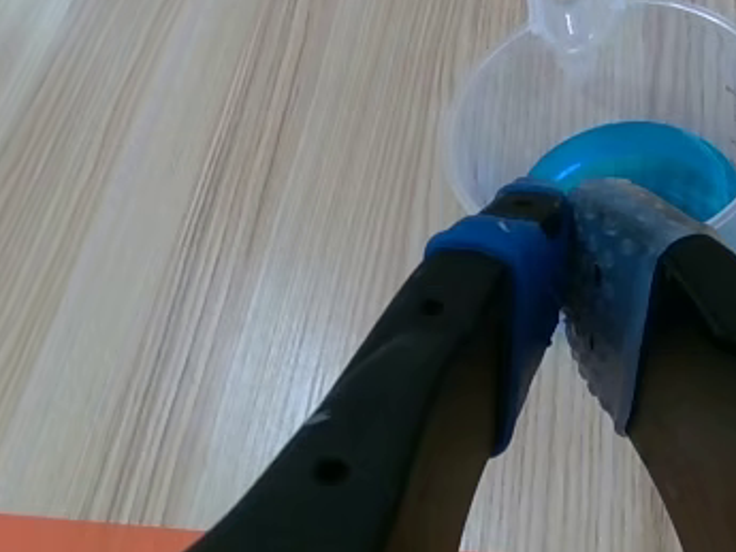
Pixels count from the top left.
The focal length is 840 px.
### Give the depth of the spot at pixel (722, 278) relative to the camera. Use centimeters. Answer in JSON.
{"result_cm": 9.3}

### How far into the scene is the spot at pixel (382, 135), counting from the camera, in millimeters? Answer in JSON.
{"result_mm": 367}

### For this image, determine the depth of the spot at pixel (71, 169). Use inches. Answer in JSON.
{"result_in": 16.8}

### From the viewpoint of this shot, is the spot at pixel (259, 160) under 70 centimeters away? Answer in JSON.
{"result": true}

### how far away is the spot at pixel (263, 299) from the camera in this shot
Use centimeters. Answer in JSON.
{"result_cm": 34.5}

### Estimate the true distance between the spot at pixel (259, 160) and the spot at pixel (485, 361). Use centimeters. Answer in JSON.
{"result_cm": 30.1}

